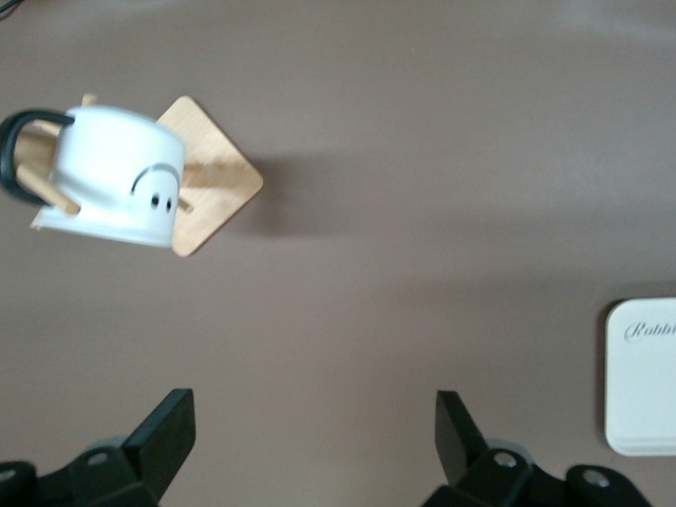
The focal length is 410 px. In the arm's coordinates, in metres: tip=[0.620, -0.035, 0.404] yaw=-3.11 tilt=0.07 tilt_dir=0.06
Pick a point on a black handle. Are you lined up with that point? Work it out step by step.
Black handle: pixel (7, 184)
Going straight down, the gripper lands at: (356, 276)
Gap right in the picture ≈ -0.208 m
Gap up in the picture ≈ 0.104 m
Picture right, in the arm's axes = (cos(yaw), sin(yaw)) = (cos(-3.11), sin(-3.11)) = (-1.000, -0.032)
Picture up, in the arm's axes = (-sin(yaw), cos(yaw)) = (0.032, -1.000)
Move = gap right × picture right + gap up × picture up = -0.208 × (-1.000, -0.032) + 0.104 × (0.032, -1.000) = (0.211, -0.097) m
Goal = tip + move = (0.620, -0.035) + (0.211, -0.097) = (0.831, -0.132) m
Length of the move = √(0.211² + (-0.097)²) = 0.232 m
Lined up (within 0.02 m)? 0.232 ≥ 0.02, so no
